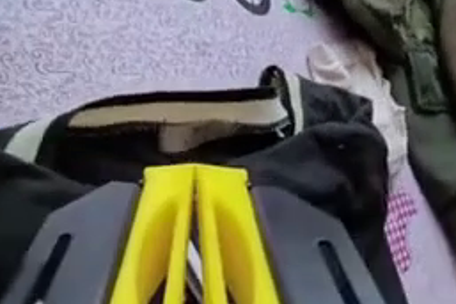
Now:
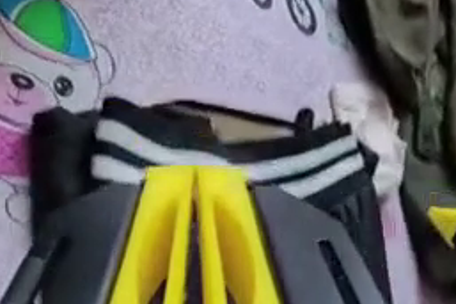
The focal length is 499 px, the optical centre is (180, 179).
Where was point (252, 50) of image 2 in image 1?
[196, 58]
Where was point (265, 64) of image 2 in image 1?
[216, 70]
